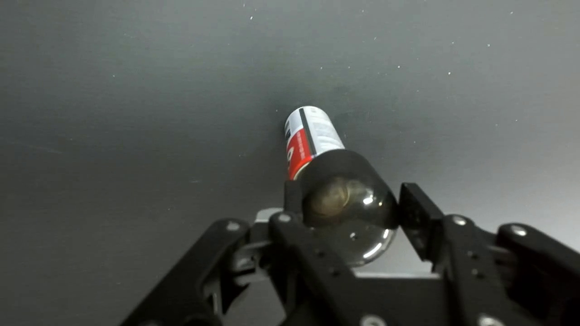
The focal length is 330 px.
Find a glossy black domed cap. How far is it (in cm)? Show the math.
Location: (349, 203)
Edges: (309, 164), (388, 246)
Span in pixels = √((388 - 309)² + (246 - 164)²) = 114 px
Real span ≈ 5.9 cm
Depth = focal length × real span / span in pixels = 330 × 5.9 / 114 = 17.1 cm
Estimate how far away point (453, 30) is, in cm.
34.3
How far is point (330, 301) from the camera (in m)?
0.08
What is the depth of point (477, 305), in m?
0.07
